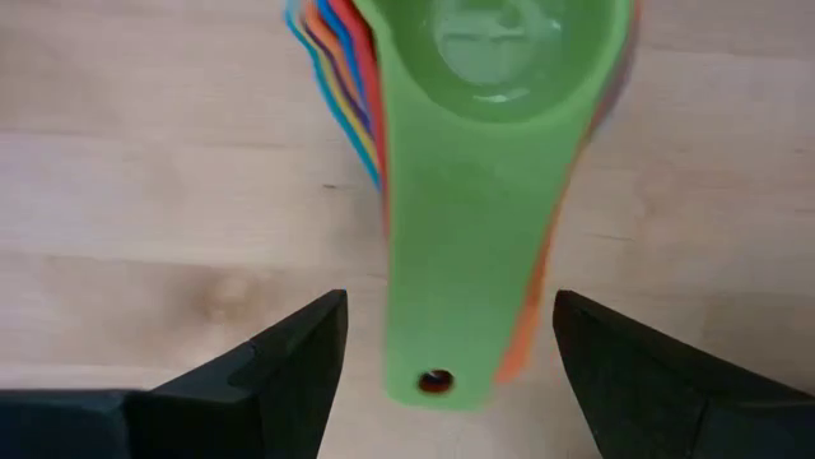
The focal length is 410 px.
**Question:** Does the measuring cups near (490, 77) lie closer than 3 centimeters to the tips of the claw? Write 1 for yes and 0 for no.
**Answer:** 0

